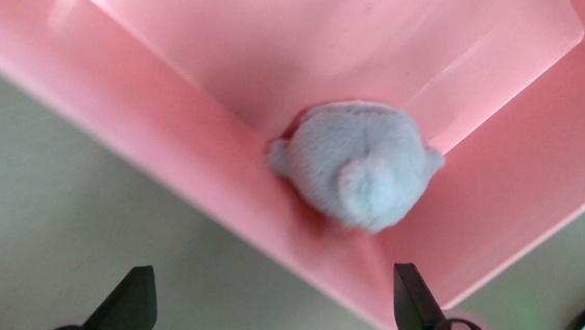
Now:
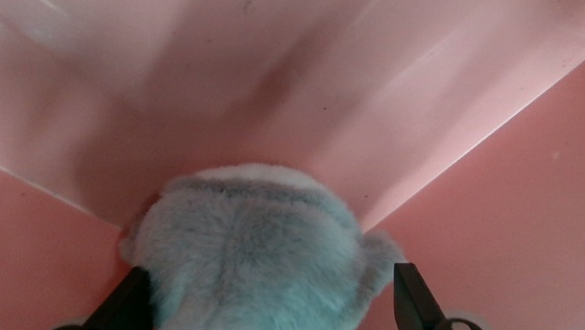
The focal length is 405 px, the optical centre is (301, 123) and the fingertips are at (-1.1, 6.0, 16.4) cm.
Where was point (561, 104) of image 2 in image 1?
[560, 75]
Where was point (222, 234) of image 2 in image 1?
[361, 129]
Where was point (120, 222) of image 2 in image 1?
[269, 145]
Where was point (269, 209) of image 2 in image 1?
[382, 117]
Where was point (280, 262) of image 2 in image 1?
[395, 142]
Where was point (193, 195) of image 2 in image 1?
[333, 113]
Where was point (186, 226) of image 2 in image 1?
[337, 127]
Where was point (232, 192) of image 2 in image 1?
[356, 111]
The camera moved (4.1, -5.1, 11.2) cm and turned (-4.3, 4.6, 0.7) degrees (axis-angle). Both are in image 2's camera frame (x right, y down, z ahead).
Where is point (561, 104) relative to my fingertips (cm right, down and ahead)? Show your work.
In image 1: (560, 75)
Lens distortion: small
Corrected for the turn = (560, 75) rotated by (4.3, -4.6, -0.7) degrees = (518, 44)
Parallax in y = 44 − 104 = -60 px
Pixels from centre = 44 − 123 = -79 px
Depth = (focal length × move down − pixels from centre × move ahead) ÷ parallax = (405 × (-5.1) − (-79) × 11.2) ÷ (-60) = (-2065.5 − (-884.8)) ÷ (-60) = -1180.7 ÷ (-60) = 19.7 cm
Right of the camera ≈ 12.8 cm
Down from the camera ≈ -0.9 cm
From the fingertips = (right, down, depth) − fingertips = (12.8, -0.9, 19.7) − (-1.1, 6.0, 16.4) = (13.9, -6.9, 3.3) cm
Between the fingers? no
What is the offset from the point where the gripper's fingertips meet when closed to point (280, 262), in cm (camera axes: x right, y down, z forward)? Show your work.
In image 1: (395, 142)
Lens distortion: small
Corrected for the turn = (395, 142) rotated by (4.3, -4.6, -0.7) degrees = (361, 111)
Parallax in y = 111 − 262 = -151 px
Pixels from centre = 111 − 123 = -12 px
Depth = (focal length × move down − pixels from centre × move ahead) ÷ parallax = (405 × (-5.1) − (-12) × 11.2) ÷ (-151) = (-2065.5 − (-134.4)) ÷ (-151) = -1931.1 ÷ (-151) = 12.8 cm
Right of the camera = (x − centre x) × depth ÷ focal length = (280 − 301) × 12.8 ÷ 405 = -0.7 cm
Down from the camera = (y − centre y) × depth ÷ focal length = (262 − 123) × 12.8 ÷ 405 = 4.4 cm
From the fingertips = (right, down, depth) − fingertips = (-0.7, 4.4, 12.8) − (-1.1, 6.0, 16.4) = (0.4, -1.6, -3.6) cm
Between the fingers? no
